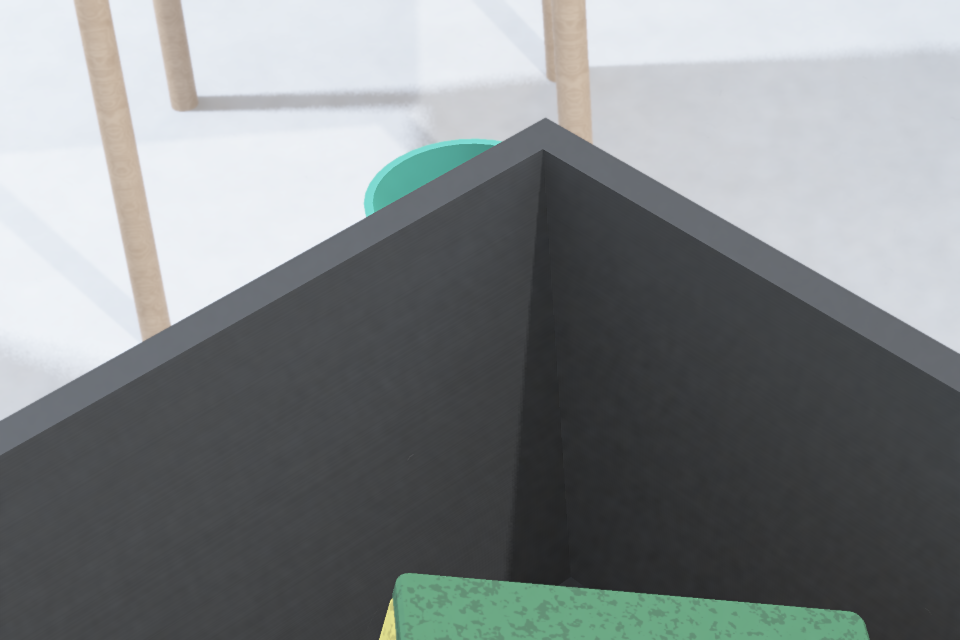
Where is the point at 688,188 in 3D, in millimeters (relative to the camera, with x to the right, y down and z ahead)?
(196, -123, 2281)

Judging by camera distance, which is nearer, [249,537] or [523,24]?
[249,537]

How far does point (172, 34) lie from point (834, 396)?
1830 mm

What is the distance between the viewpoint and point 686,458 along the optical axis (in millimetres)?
694

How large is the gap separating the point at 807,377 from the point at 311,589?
6.32 inches

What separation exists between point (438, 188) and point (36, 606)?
0.16 m

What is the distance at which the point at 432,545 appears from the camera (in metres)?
0.72

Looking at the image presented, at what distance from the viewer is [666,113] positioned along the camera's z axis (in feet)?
7.81

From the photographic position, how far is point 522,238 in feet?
2.26

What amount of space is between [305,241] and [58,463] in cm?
165.7

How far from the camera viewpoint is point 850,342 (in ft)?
2.00

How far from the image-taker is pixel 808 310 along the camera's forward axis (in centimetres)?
61.6

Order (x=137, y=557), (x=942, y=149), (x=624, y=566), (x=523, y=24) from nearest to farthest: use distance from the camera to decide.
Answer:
(x=137, y=557)
(x=624, y=566)
(x=942, y=149)
(x=523, y=24)

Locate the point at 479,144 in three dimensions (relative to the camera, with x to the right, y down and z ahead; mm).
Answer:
(0, -59, 817)

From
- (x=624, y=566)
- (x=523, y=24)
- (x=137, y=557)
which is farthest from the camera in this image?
(x=523, y=24)

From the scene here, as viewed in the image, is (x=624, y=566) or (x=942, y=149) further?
(x=942, y=149)

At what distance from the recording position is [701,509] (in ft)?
2.30

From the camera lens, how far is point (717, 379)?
663 millimetres

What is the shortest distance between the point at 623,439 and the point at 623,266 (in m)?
0.07

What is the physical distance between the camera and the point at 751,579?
69.7 centimetres

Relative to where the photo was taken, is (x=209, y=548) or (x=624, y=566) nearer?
(x=209, y=548)

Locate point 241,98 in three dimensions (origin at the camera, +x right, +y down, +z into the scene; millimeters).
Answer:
(-241, -224, 2455)

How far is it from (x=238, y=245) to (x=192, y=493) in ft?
5.34
